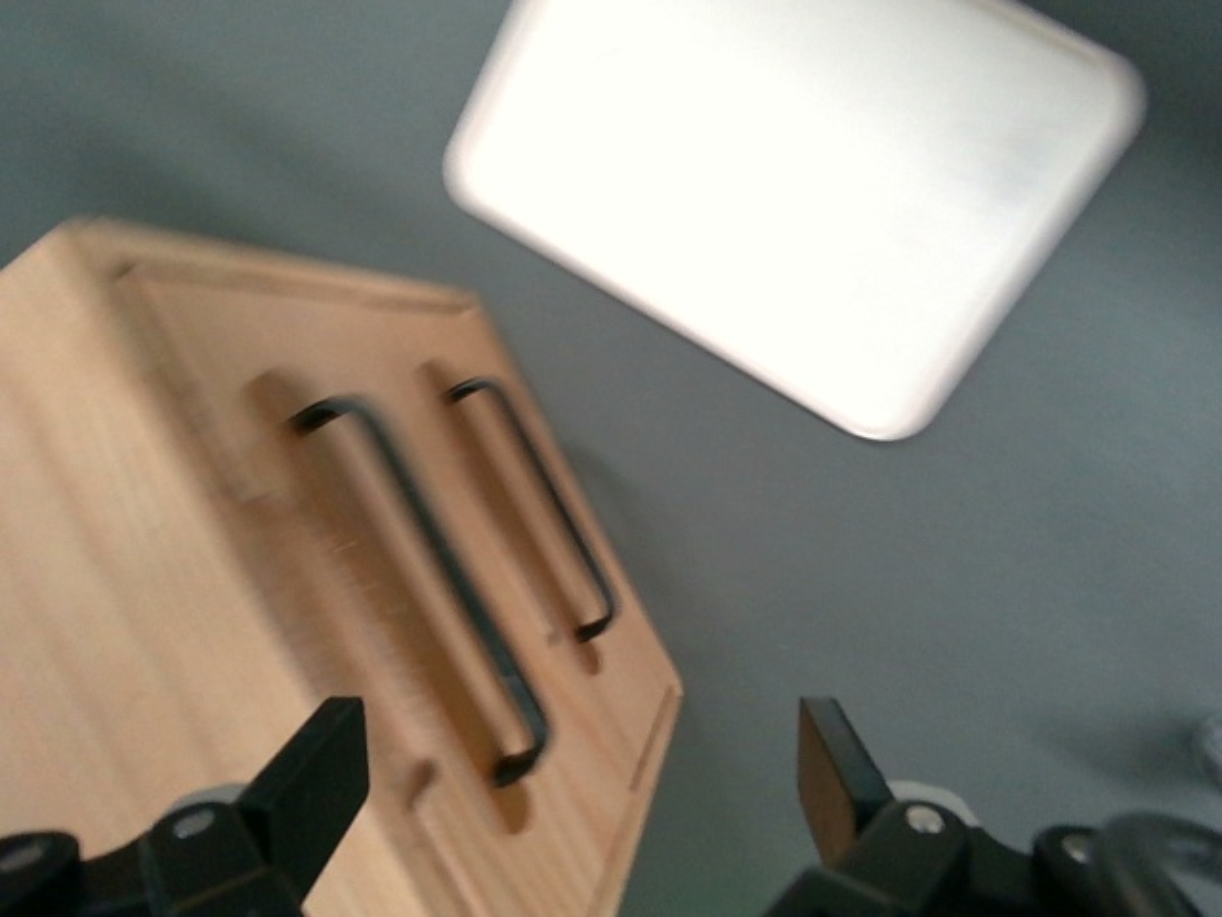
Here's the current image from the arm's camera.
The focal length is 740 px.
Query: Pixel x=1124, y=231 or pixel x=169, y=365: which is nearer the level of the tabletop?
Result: Pixel x=1124, y=231.
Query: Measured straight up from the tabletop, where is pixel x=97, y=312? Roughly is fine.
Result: 33 centimeters.
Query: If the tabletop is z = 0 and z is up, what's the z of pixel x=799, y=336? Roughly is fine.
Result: 0 centimeters.
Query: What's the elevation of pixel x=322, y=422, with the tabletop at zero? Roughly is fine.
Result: 26 centimeters.
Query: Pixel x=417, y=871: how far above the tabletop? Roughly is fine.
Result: 34 centimeters.
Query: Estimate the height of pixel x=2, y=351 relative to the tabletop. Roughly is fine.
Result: 33 centimeters.
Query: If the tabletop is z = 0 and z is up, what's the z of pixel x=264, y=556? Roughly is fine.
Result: 32 centimeters.
